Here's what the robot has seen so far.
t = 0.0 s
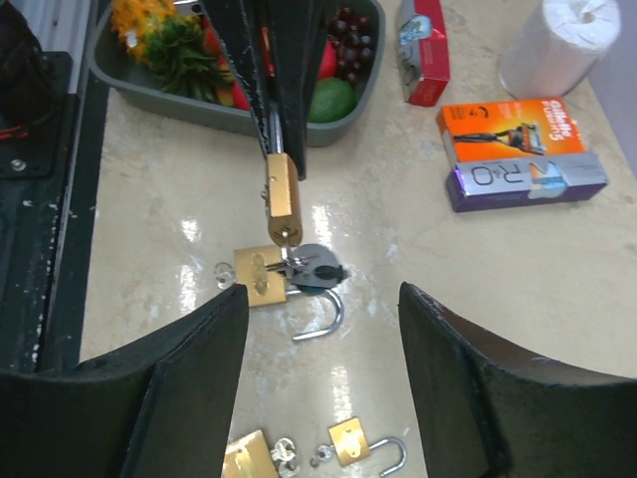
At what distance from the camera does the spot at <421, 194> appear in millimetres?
496 mm
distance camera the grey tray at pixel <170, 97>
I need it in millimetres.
451 mm
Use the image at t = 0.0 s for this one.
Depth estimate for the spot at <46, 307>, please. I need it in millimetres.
414 mm
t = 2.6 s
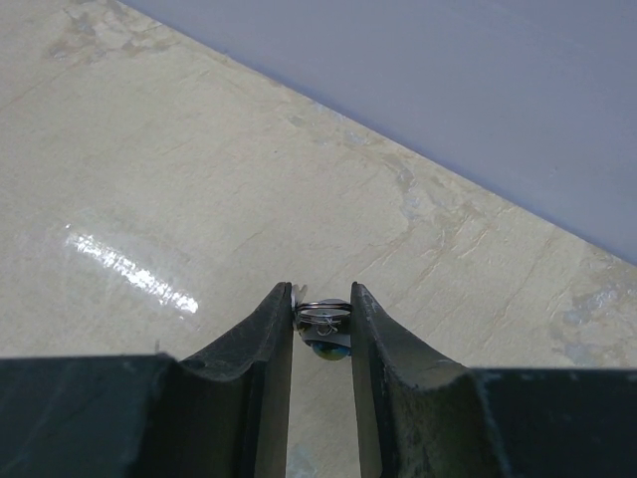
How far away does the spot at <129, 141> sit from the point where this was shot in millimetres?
228 mm
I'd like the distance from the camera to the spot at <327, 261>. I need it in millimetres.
213 mm
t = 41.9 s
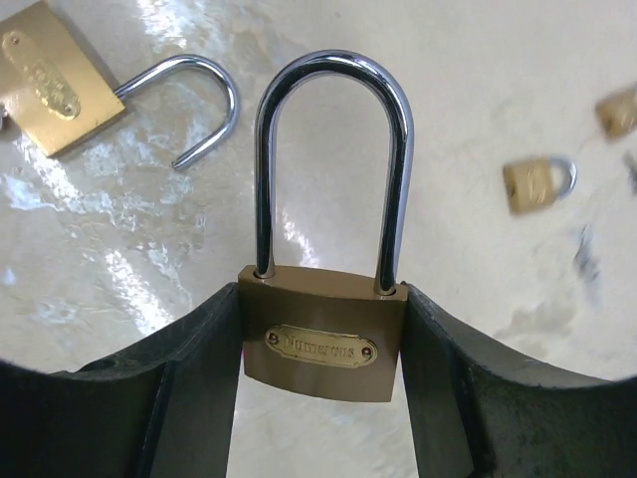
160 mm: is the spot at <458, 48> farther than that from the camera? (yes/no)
yes
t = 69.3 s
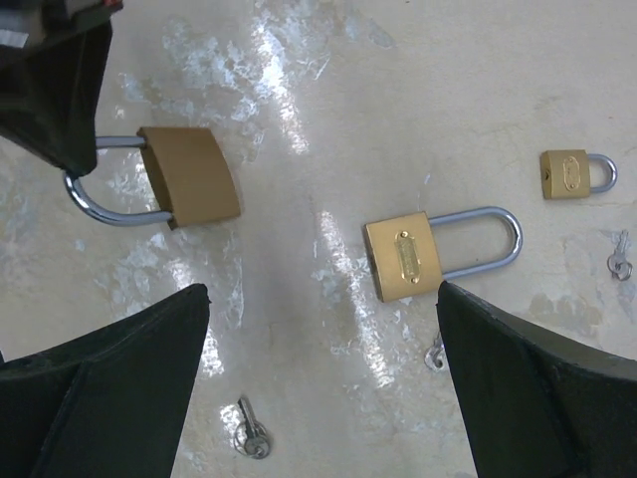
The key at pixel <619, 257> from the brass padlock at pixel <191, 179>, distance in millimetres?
323 mm
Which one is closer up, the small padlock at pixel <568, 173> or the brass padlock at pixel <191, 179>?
the brass padlock
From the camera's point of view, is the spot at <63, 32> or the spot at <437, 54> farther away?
the spot at <437, 54>
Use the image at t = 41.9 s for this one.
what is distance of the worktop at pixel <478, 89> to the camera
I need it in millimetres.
279 mm
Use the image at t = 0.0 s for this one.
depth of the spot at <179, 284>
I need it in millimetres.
433 mm
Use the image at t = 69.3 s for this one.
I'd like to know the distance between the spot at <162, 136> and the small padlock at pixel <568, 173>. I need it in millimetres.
290 mm
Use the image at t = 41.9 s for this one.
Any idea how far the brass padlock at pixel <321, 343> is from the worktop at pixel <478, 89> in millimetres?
237 mm
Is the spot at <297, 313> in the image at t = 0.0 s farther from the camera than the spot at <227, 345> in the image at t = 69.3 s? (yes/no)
yes
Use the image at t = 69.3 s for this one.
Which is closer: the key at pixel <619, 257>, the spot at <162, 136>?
the spot at <162, 136>
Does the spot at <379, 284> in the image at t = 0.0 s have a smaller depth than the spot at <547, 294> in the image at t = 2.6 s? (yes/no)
no
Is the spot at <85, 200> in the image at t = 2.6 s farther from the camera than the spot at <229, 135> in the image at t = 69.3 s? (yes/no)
no
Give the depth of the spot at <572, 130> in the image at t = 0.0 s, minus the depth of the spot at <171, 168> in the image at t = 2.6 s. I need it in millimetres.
298 mm
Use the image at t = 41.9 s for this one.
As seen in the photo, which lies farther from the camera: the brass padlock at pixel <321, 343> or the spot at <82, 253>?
the spot at <82, 253>
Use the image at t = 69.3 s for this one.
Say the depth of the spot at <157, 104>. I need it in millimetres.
283 mm
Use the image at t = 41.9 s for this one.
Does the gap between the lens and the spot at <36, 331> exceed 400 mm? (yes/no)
no
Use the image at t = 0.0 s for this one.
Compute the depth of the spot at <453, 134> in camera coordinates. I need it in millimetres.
506 mm
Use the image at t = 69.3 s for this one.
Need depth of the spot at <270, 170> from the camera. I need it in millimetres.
286 mm
